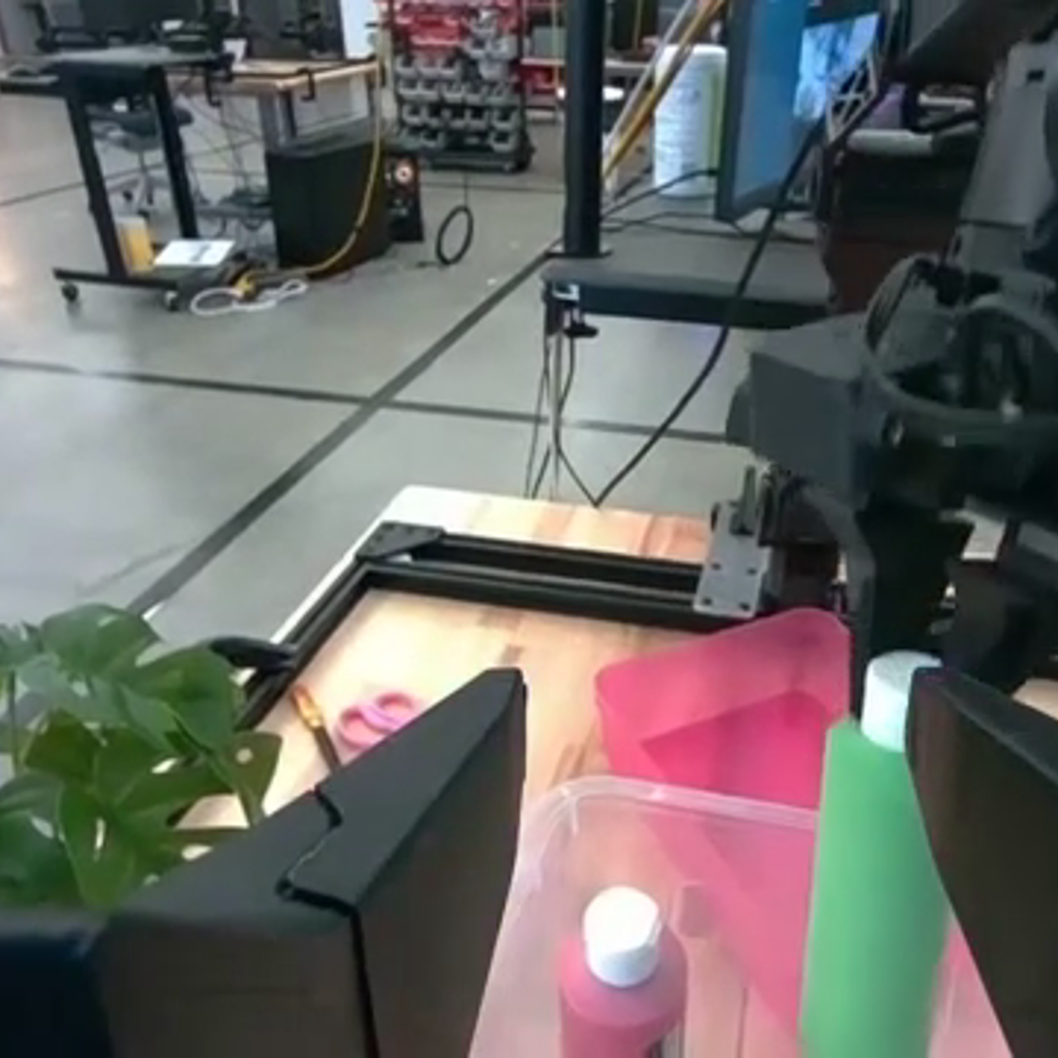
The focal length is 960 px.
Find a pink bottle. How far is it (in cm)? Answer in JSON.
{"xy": [621, 956], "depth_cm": 33.4}
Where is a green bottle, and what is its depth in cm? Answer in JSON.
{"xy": [877, 900], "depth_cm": 30.8}
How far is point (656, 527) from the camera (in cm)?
90.5
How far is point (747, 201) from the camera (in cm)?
100.3
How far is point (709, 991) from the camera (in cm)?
49.9
